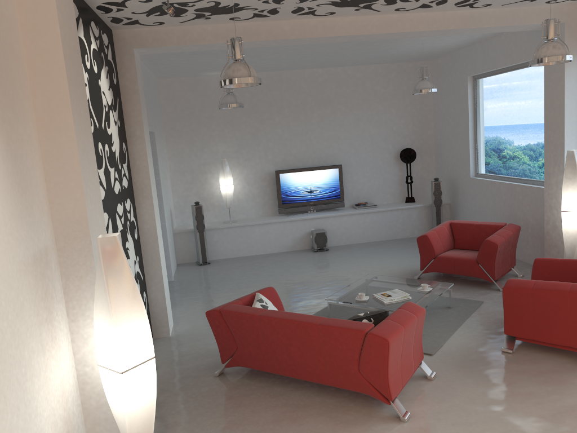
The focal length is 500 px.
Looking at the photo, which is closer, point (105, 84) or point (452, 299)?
point (105, 84)

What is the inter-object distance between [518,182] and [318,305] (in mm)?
3880

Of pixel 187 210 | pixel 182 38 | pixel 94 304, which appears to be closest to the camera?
pixel 94 304

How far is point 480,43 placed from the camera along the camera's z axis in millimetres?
8354

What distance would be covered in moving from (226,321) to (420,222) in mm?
6518

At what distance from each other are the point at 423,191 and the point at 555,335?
630 cm

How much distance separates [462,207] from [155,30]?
660 cm

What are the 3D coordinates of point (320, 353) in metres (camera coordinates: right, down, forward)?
(0.26, 1.11, 4.06)

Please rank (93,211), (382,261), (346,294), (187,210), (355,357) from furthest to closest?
(187,210), (382,261), (346,294), (355,357), (93,211)

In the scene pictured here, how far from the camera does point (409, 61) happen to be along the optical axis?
1013cm

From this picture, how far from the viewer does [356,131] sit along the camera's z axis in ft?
33.7

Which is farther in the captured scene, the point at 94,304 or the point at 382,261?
the point at 382,261

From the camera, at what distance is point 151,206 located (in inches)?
224

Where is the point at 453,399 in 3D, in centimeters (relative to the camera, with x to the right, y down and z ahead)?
(135, 149, 408)

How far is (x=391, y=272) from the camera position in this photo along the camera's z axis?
25.5 feet

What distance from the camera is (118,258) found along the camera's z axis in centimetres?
268

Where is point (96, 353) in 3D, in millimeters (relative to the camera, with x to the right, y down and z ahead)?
(-1072, 766, 2791)

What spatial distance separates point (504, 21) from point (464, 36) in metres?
1.75

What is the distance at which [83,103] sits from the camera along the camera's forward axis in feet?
10.1

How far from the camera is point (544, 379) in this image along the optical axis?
168 inches

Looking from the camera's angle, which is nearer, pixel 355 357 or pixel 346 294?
pixel 355 357

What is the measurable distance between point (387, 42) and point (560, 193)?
328 cm

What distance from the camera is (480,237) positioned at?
7.21 meters
